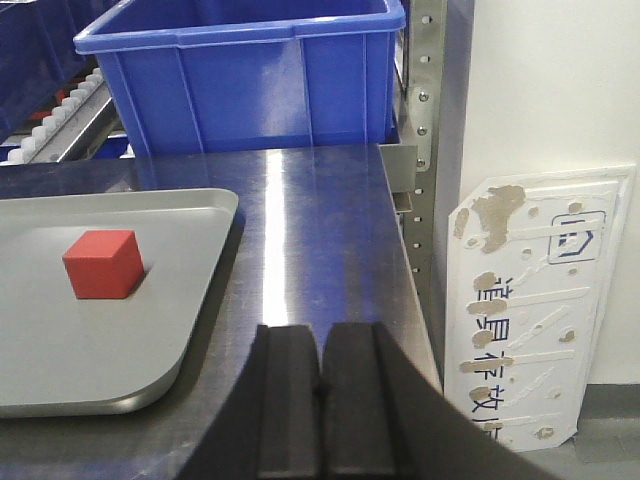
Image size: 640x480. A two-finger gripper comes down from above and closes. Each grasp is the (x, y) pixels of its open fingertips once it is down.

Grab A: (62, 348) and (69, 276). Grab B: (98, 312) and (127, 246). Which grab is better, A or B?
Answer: B

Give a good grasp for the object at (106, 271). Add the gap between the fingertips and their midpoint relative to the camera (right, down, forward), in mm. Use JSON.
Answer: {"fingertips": [[45, 286], [171, 263]], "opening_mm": 89, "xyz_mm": [-153, 37, 359]}

